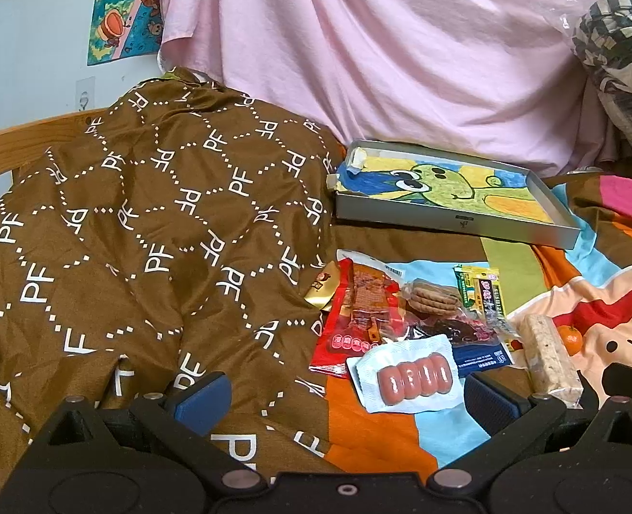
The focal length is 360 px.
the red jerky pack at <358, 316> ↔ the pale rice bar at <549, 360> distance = 18.5 cm
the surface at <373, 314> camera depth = 32.9 cm
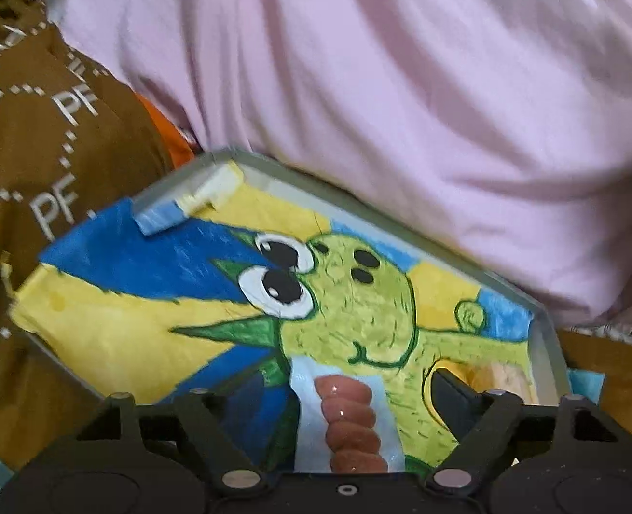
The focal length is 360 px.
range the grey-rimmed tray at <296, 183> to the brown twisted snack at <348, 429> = 22.3 cm
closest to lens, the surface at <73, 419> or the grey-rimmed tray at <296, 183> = the surface at <73, 419>
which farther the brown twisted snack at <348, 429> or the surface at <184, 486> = the brown twisted snack at <348, 429>
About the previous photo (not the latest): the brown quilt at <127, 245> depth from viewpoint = 31.6 cm
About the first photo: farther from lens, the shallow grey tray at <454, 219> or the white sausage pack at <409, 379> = the shallow grey tray
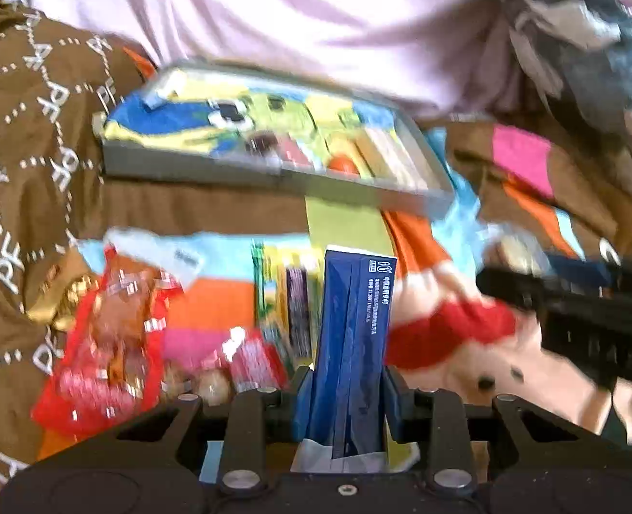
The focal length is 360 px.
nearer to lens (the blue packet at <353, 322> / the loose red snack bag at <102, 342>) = the blue packet
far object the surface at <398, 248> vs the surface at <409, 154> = the surface at <409, 154>
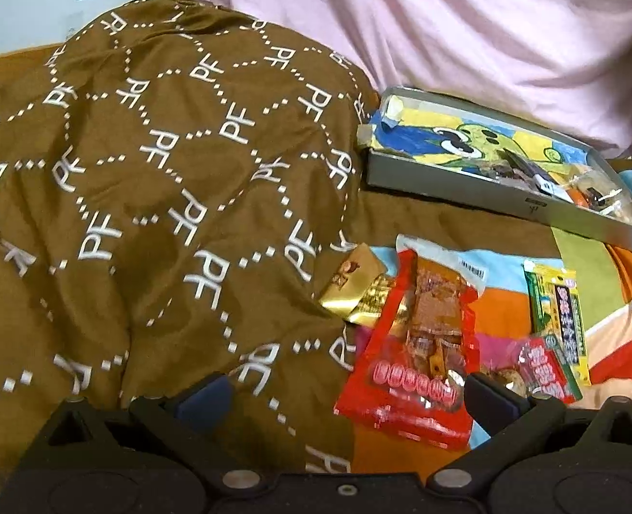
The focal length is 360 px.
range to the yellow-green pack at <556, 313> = 24.3 cm
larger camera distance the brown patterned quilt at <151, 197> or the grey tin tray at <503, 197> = the grey tin tray
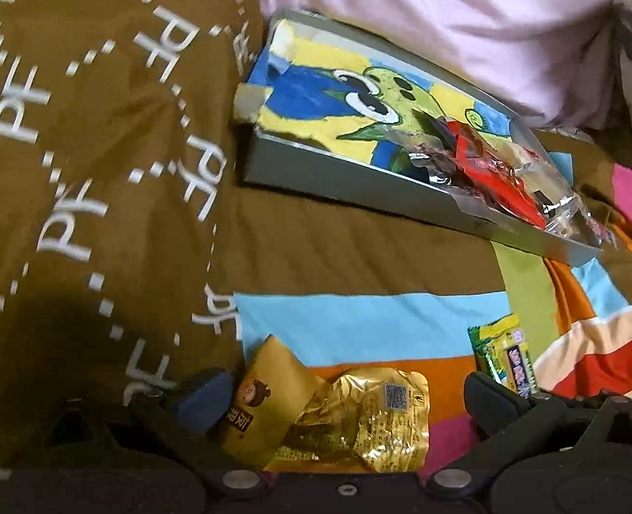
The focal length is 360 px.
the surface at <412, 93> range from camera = 36.7 cm
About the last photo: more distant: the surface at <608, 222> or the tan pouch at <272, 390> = the surface at <608, 222>
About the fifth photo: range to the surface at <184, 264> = 13.8 cm
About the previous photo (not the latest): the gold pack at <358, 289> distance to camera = 23.8 cm
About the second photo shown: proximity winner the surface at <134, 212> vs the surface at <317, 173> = the surface at <134, 212>
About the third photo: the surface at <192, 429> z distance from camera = 7.9 cm
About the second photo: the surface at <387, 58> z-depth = 28.0 cm
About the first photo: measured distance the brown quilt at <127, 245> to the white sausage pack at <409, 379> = 28.3 cm
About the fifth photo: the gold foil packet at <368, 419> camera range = 14.6 cm
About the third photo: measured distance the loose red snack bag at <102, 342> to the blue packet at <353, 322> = 15.6 cm
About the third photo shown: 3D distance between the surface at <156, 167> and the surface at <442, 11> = 50.0 cm
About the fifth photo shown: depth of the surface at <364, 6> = 31.3 cm
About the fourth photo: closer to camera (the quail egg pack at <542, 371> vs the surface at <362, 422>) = the surface at <362, 422>
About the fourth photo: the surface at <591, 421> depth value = 6.5 cm
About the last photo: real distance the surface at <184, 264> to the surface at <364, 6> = 33.5 cm
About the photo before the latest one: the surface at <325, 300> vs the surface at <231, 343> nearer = the surface at <231, 343>
